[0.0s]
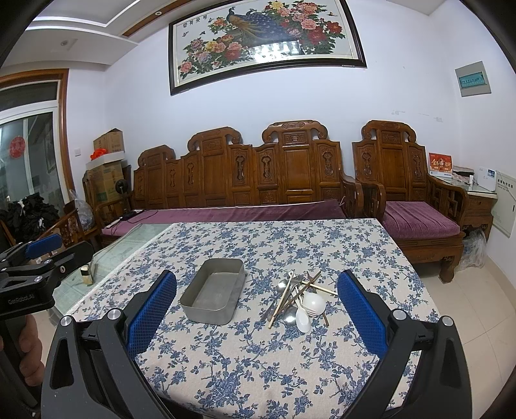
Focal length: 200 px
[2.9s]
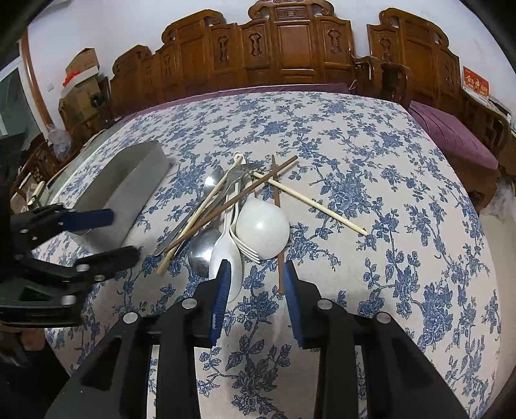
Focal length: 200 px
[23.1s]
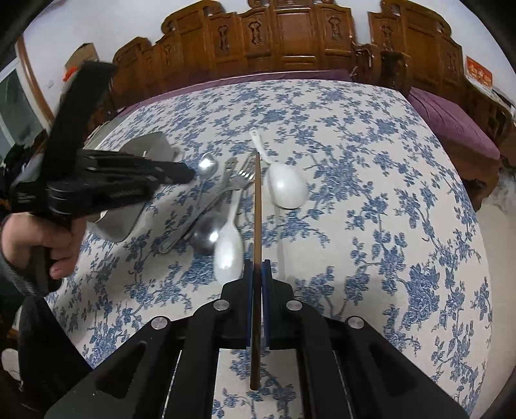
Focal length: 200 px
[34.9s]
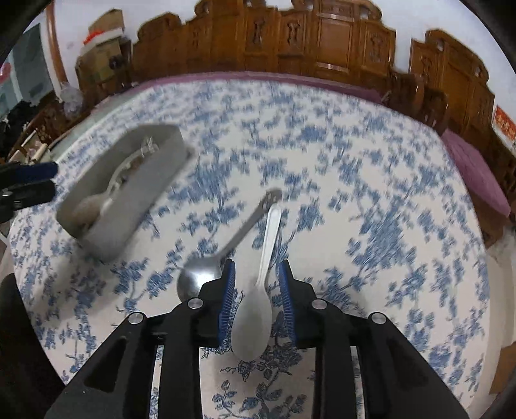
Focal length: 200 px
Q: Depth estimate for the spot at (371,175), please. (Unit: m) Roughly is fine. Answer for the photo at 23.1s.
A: 0.2 m.
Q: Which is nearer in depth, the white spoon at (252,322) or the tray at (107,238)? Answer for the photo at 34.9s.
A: The white spoon.
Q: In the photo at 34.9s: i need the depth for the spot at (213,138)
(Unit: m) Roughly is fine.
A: 0.3 m.
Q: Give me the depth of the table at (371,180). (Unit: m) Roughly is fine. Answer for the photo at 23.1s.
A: 0.2 m.
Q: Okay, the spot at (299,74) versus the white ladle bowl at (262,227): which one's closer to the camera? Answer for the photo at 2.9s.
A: The white ladle bowl at (262,227).
